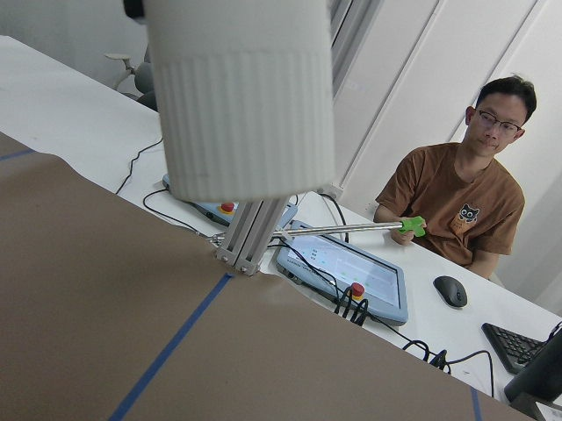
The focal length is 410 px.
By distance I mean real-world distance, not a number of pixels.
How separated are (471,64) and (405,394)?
2.077 meters

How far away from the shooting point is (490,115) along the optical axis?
133.5 cm

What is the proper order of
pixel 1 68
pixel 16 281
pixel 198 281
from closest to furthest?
pixel 16 281 < pixel 198 281 < pixel 1 68

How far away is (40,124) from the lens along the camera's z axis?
99.1 centimetres

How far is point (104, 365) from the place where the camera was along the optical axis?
407 mm

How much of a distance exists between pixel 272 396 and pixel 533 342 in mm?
834

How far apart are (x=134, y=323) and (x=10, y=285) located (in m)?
0.139

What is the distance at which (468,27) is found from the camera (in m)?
2.091

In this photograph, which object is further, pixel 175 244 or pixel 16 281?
pixel 175 244

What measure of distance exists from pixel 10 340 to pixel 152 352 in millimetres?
135

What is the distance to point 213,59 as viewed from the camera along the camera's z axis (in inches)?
7.70

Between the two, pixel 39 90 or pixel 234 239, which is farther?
pixel 39 90

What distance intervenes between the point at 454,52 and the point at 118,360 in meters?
2.267

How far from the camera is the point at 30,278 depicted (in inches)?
18.17

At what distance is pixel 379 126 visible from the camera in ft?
7.802

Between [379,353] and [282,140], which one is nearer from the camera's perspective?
[282,140]

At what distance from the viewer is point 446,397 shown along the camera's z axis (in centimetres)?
56.6

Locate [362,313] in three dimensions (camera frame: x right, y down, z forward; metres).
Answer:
(0.136, 0.178, 0.691)

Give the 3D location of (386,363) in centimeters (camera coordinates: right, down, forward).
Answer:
(14.9, 22.0, 57.7)

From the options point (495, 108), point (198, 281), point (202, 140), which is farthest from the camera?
point (495, 108)

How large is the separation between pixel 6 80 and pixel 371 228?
1.085 metres

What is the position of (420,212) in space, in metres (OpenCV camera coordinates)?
(0.517, 0.013, 1.521)

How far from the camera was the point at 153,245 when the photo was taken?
59.8cm
